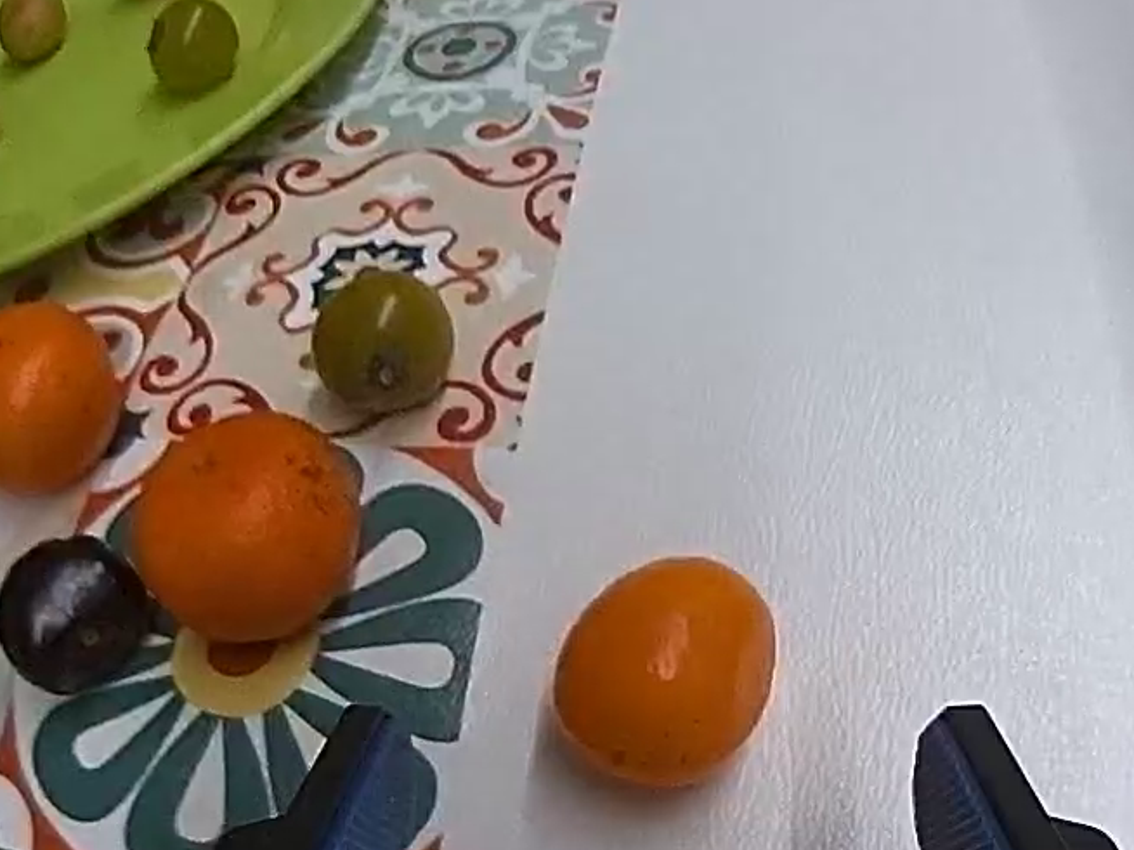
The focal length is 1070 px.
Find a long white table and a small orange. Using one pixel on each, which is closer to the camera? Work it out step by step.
Long white table: pixel (997, 23), depth ≈ 27.7 cm
Small orange: pixel (663, 670), depth ≈ 14.3 cm
Comparison: 14.3 < 27.7
Closer to the camera: small orange
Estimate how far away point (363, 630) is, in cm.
17.8
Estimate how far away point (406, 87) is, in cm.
27.5
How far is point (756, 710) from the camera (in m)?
0.148
